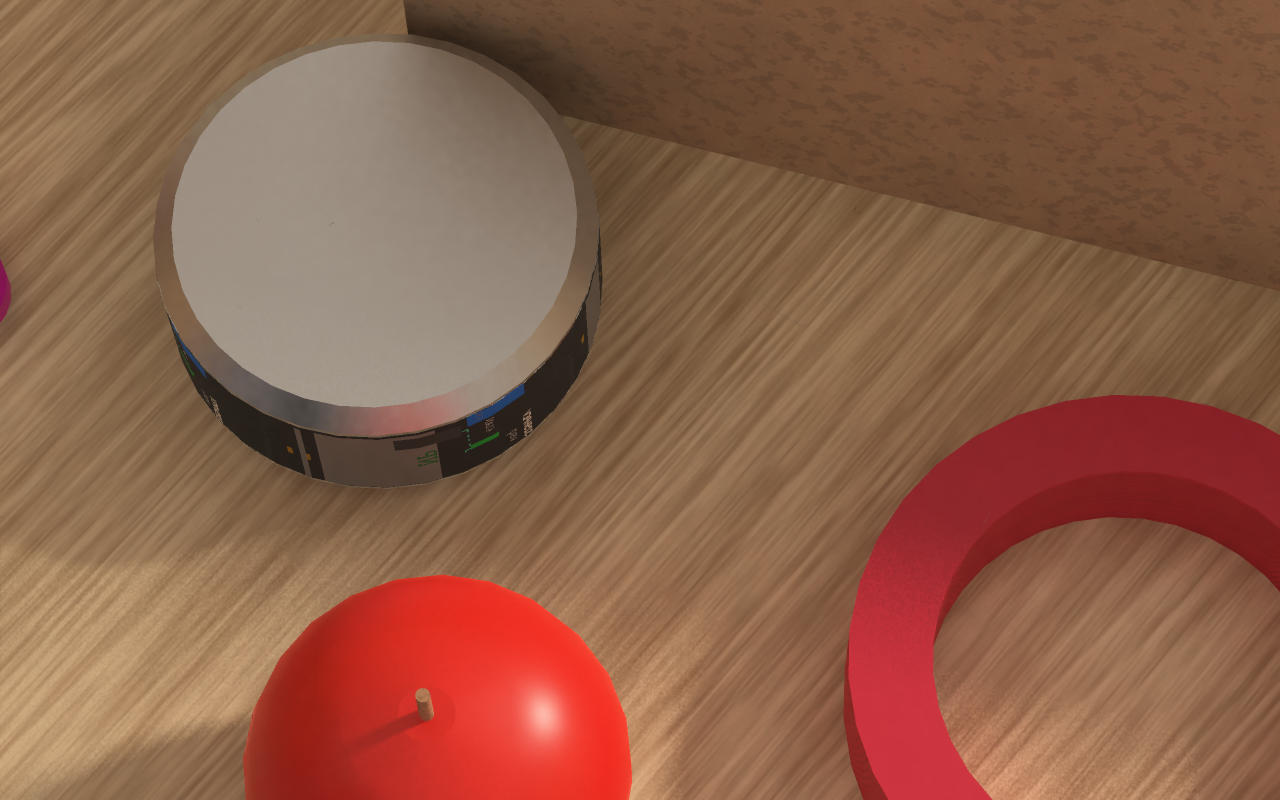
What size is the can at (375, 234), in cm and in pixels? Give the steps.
Actual size ≈ 8.8 cm
Opposite edges: (321, 42), (445, 478)
Size in pixels = √((445 - 321)² + (478 - 42)²) = 453 px
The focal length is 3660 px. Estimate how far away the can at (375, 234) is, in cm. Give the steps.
Distance from the camera = focal length · actual size / size in pixels = 3660 · 8.8 / 453 = 71.1 cm
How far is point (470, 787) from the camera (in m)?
0.62
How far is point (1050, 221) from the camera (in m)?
0.72
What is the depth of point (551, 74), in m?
0.73
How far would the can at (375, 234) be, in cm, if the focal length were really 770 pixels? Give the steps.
Distance from the camera = focal length · actual size / size in pixels = 770 · 8.8 / 453 = 15.0 cm
